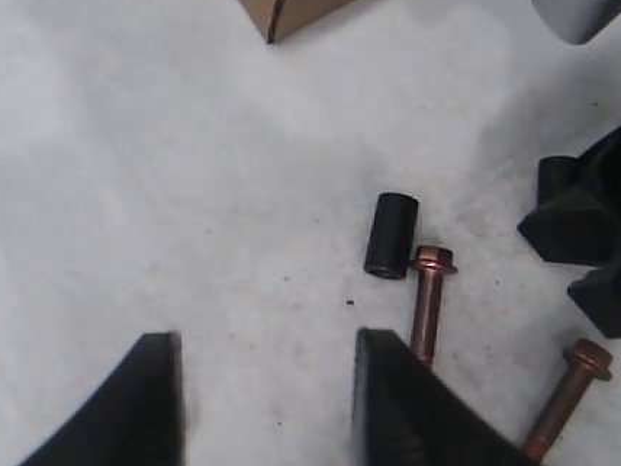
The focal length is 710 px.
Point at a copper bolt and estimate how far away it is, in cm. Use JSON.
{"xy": [588, 359], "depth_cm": 29.0}
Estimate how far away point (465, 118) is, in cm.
32.4
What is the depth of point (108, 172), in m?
0.30
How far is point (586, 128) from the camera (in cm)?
32.8
